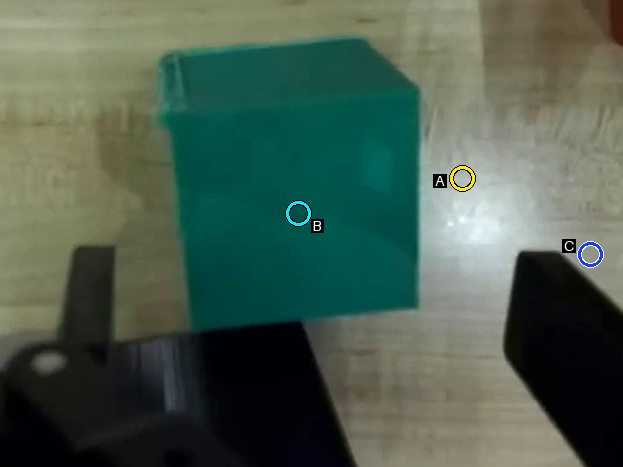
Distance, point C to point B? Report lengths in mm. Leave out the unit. 95
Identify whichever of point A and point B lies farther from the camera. point A
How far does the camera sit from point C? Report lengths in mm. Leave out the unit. 230
